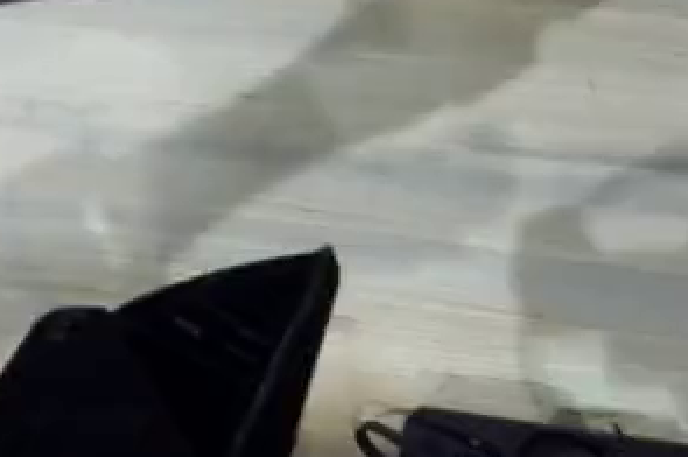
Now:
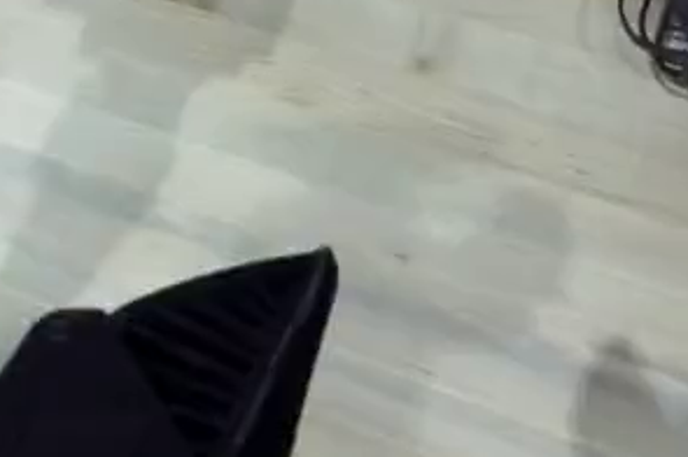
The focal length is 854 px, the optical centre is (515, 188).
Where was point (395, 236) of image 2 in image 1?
[233, 72]
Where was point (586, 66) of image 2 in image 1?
out of view
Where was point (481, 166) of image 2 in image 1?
out of view
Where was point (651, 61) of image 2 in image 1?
out of view
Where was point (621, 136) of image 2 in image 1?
out of view
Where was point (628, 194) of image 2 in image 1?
out of view
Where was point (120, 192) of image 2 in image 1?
out of view
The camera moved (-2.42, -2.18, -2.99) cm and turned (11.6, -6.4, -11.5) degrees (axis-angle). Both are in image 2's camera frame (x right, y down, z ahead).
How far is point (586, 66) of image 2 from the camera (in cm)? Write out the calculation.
Match in image 1: out of view, so can't triangulate
Depth ≈ 55.8 cm
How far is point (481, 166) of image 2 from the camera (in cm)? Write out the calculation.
Match in image 1: out of view, so can't triangulate
Depth ≈ 55.8 cm
